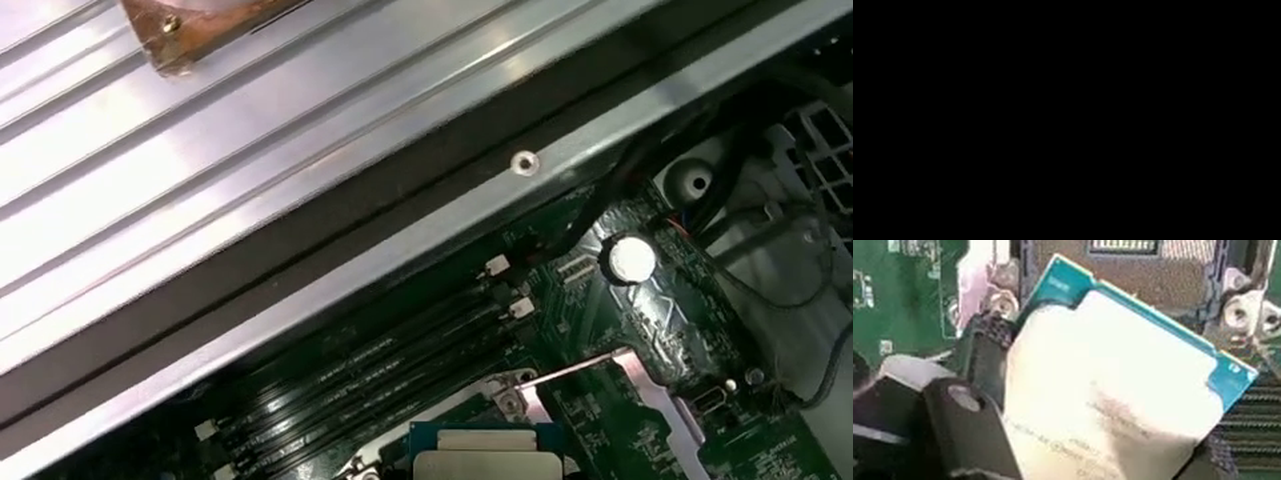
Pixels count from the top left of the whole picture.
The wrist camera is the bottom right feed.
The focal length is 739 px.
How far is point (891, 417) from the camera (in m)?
0.112
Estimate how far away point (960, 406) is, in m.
0.112
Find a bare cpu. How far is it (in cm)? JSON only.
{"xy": [1122, 393], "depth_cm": 14.6}
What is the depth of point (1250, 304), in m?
0.216
